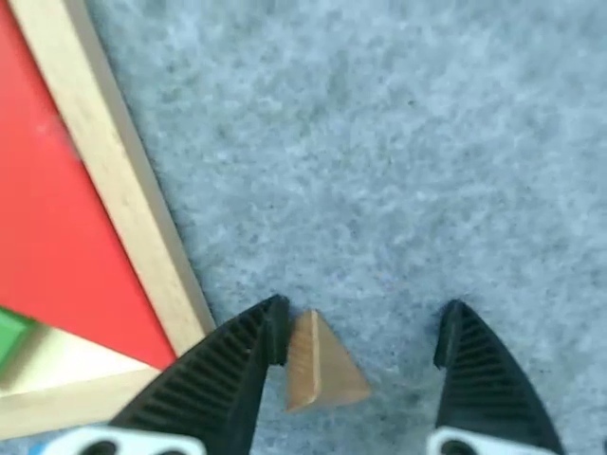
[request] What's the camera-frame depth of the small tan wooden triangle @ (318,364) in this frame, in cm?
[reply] 10.4
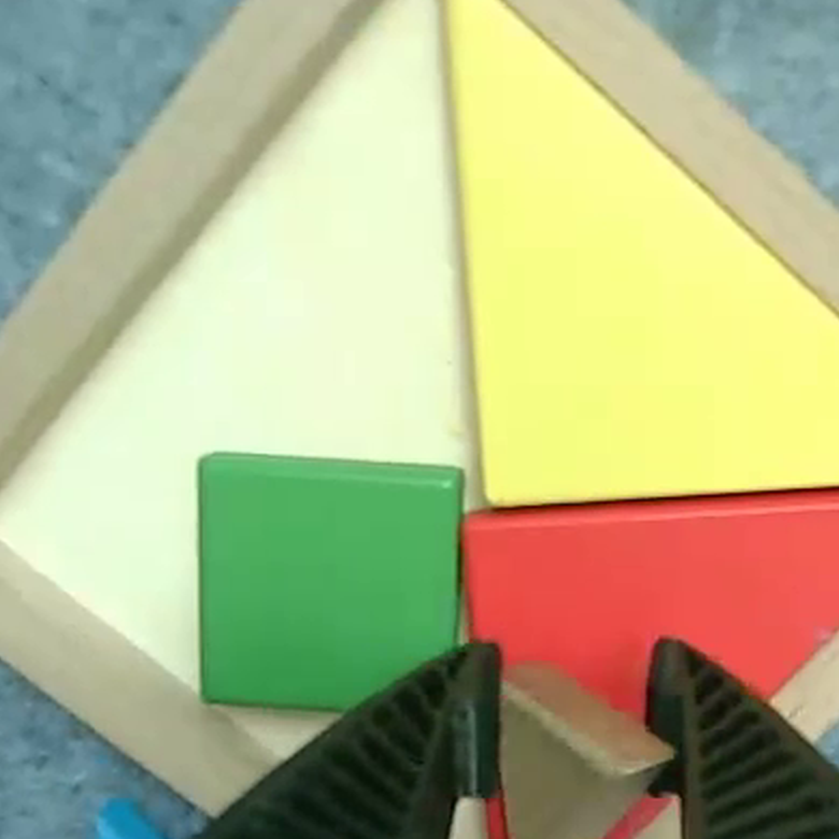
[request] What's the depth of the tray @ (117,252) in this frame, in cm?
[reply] 12.7
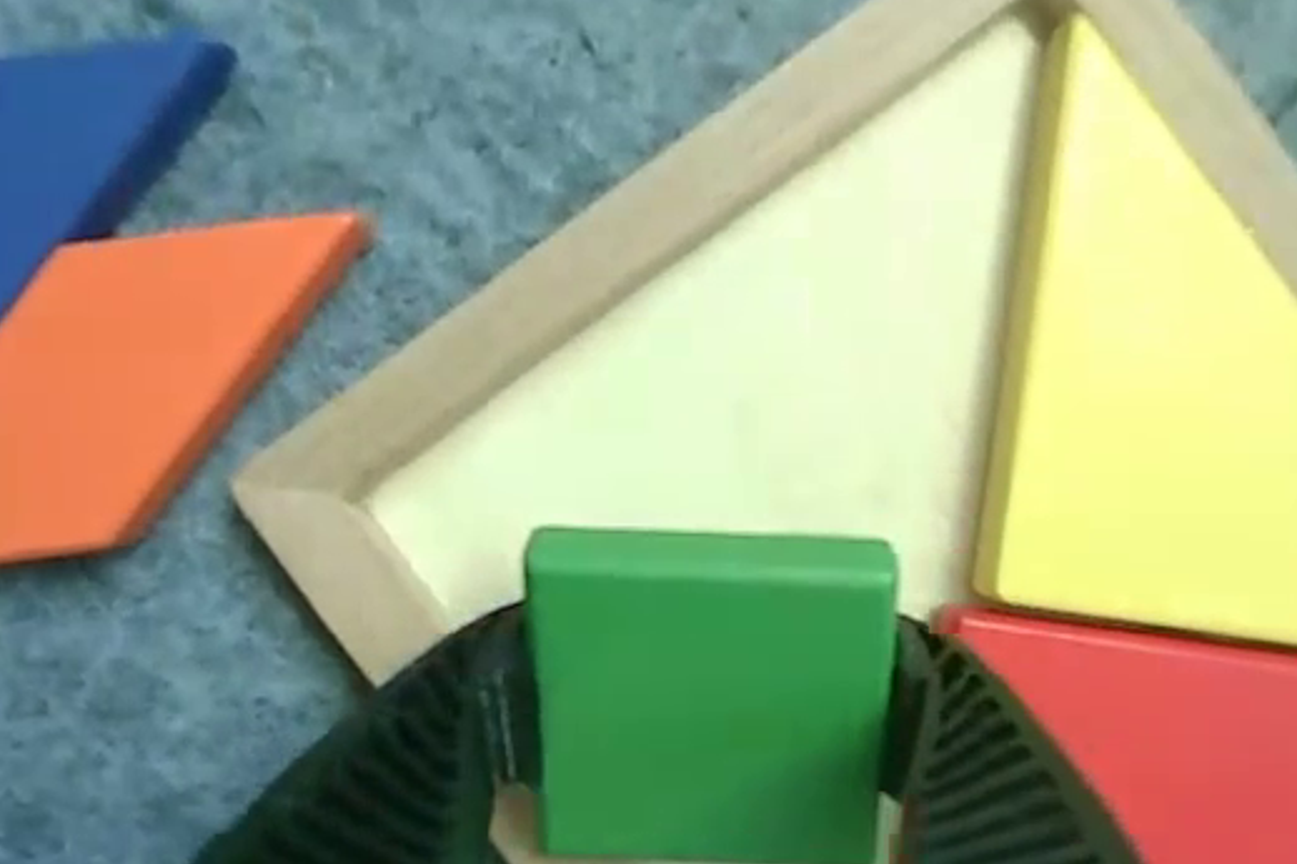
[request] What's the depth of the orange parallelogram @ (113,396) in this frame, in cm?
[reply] 12.8
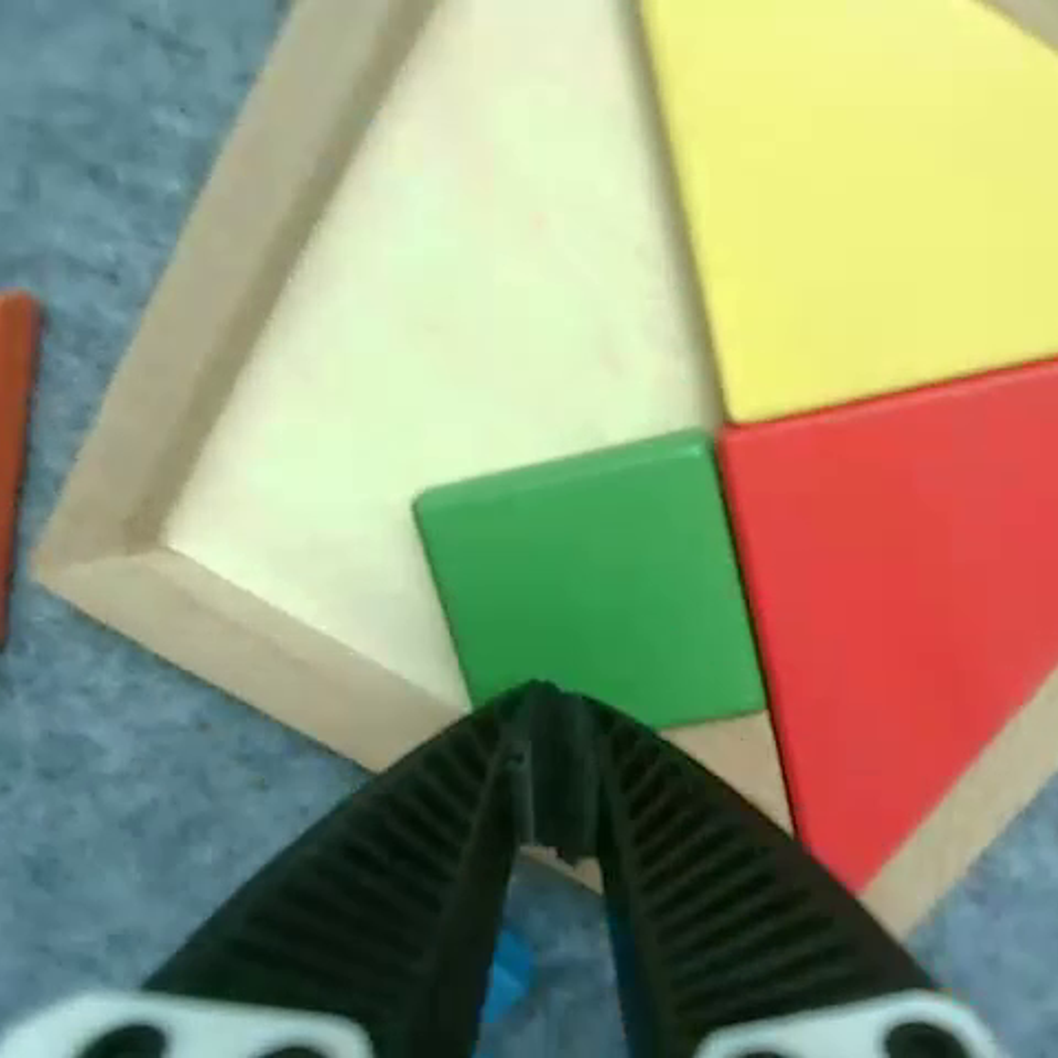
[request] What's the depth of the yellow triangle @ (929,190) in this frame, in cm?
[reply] 10.3
